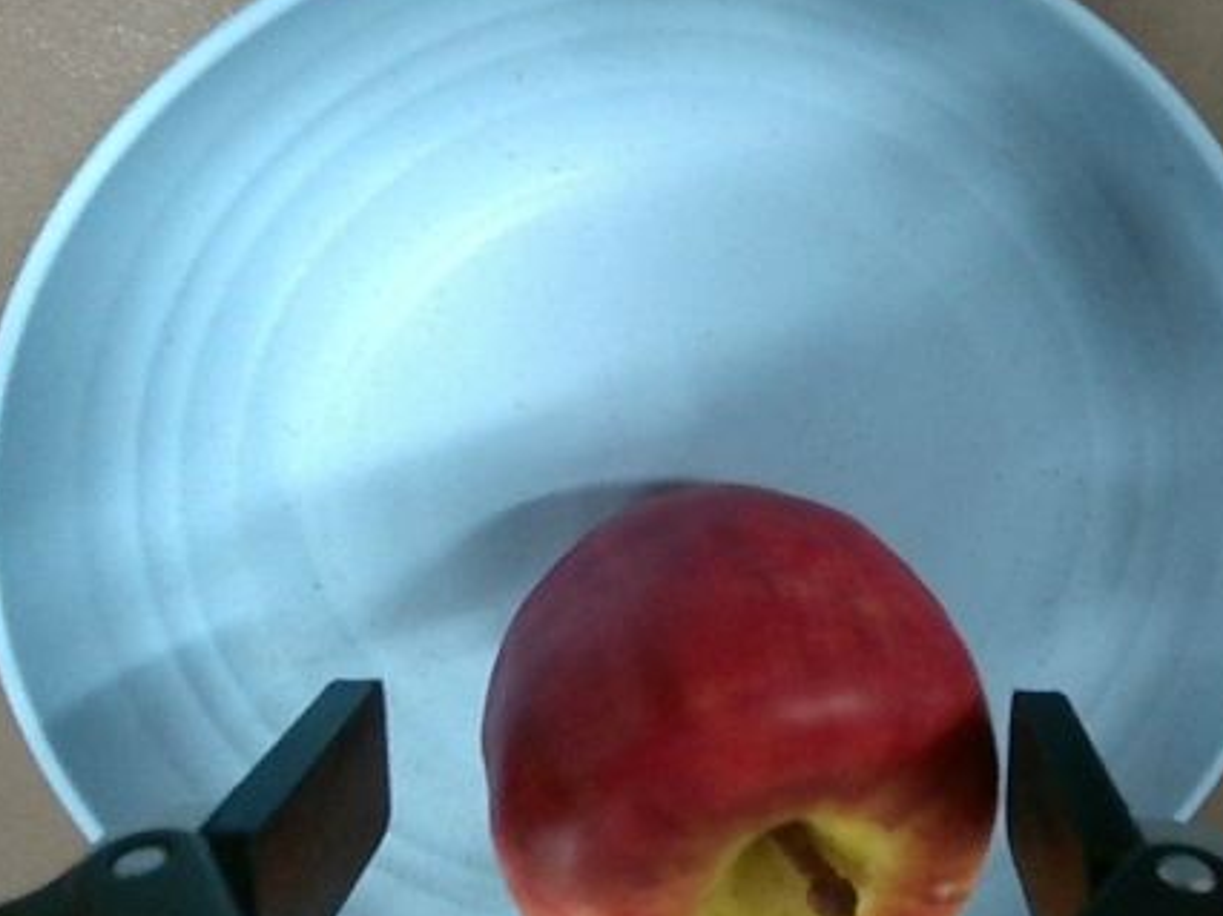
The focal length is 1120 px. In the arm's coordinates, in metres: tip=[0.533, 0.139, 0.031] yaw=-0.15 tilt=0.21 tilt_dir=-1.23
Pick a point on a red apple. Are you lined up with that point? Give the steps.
Red apple: pixel (739, 742)
Spot straight below the gripper: (700, 760)
Gap right in the image ≈ 0.005 m
Gap up in the image ≈ 0.022 m
Image right, in the arm's axes = (cos(yaw), sin(yaw)) = (cos(-0.15), sin(-0.15)) = (0.989, -0.149)
Image up, in the arm's axes = (-sin(yaw), cos(yaw)) = (0.149, 0.989)
Move = gap right * image right + gap up * image up = 0.005 * (0.989, -0.149) + 0.022 * (0.149, 0.989) = (0.008, 0.021) m
Goal = tip + move = (0.533, 0.139) + (0.008, 0.021) = (0.541, 0.160) m
Length of the move = sqrt(0.008^2 + 0.021^2) = 0.022 m
Lined up (within 0.02 m)? 0.022 >= 0.02, so no
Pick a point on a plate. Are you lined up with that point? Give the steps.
Plate: pixel (584, 196)
Spot straight below the gripper: (700, 760)
Gap right in the image ≈ -0.013 m
Gap up in the image ≈ 0.080 m
Image right, in the arm's axes = (cos(yaw), sin(yaw)) = (cos(-0.15), sin(-0.15)) = (0.989, -0.149)
Image up, in the arm's axes = (-sin(yaw), cos(yaw)) = (0.149, 0.989)
Move = gap right * image right + gap up * image up = -0.013 * (0.989, -0.149) + 0.080 * (0.149, 0.989) = (-0.001, 0.081) m
Goal = tip + move = (0.533, 0.139) + (-0.001, 0.081) = (0.532, 0.220) m
Length of the move = sqrt((-0.001)^2 + 0.081^2) = 0.081 m
Lined up (within 0.02 m)? 0.081 >= 0.02, so no
